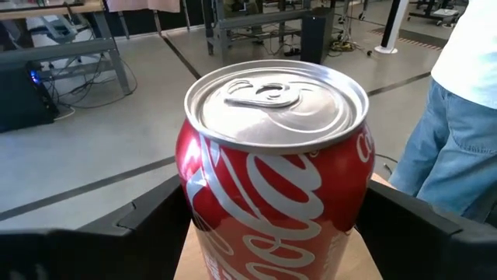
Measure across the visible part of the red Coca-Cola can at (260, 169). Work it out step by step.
Real span ~ 6.0 cm
Edges: (178, 169), (371, 169)
Span in the image = 371 - 178 = 193 px
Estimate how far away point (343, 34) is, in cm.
365.3
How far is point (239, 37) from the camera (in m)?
3.334
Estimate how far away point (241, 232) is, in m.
0.073
